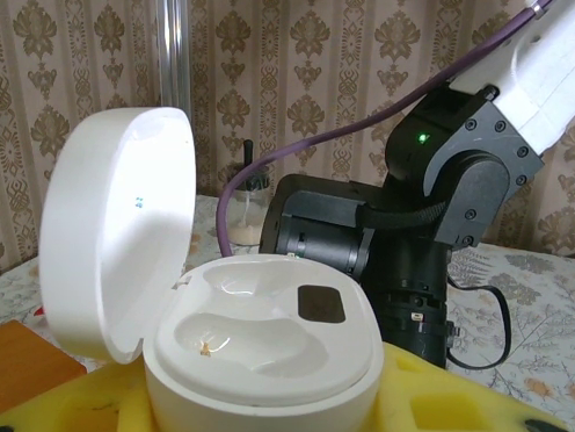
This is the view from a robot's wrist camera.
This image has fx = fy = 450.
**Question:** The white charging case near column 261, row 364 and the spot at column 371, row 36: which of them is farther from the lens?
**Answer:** the spot at column 371, row 36

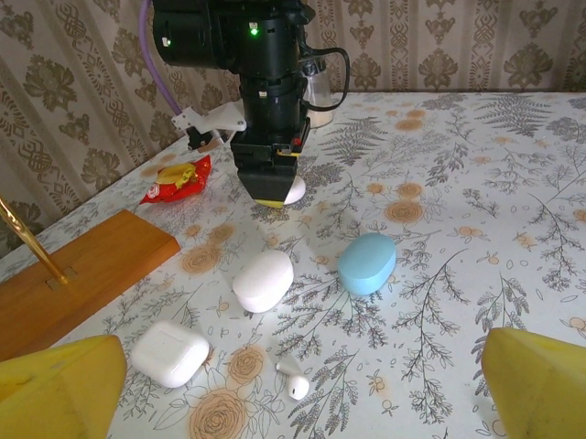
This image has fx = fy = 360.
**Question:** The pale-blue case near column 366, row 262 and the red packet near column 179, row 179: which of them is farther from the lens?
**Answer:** the red packet

